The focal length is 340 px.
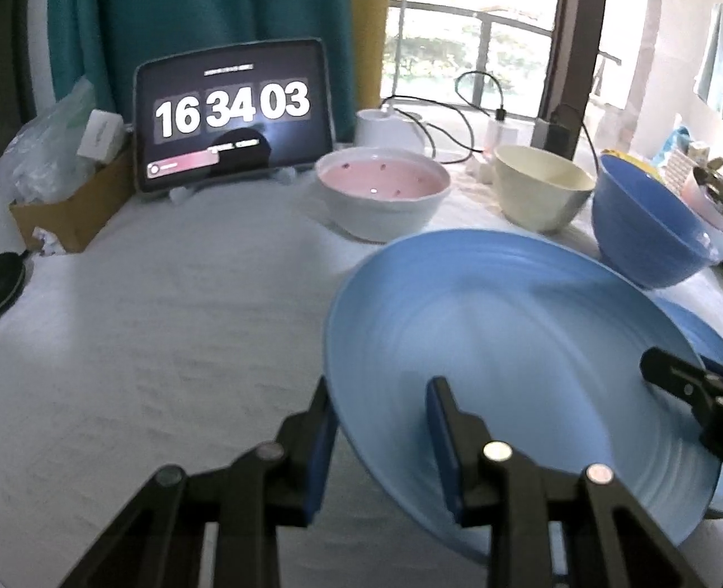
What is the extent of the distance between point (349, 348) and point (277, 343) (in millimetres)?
99

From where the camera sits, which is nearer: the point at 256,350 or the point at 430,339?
the point at 430,339

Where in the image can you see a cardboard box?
[71,209]

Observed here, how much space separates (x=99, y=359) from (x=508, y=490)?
255 mm

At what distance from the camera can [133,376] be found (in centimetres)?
18.4

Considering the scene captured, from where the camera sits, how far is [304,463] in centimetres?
7.4

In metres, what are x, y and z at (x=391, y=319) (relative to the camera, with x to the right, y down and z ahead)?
(0.013, 0.011, 0.152)

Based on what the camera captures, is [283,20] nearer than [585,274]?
No

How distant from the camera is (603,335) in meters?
0.158

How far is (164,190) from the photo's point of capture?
1.127 ft

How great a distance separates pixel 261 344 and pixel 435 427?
0.143m

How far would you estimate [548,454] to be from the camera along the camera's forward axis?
4.53 inches

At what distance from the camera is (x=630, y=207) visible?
0.212 metres

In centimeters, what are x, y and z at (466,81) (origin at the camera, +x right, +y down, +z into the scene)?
(60.2, -126.1, 168.3)

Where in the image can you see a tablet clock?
(232,113)

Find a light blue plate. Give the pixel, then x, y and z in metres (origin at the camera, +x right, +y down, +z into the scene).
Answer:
(517, 354), at (0.076, 0.030, 0.154)

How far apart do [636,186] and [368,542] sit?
0.426 metres

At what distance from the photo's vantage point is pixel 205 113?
1.104ft

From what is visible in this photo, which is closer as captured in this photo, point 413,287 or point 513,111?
point 413,287

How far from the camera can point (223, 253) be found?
0.279m
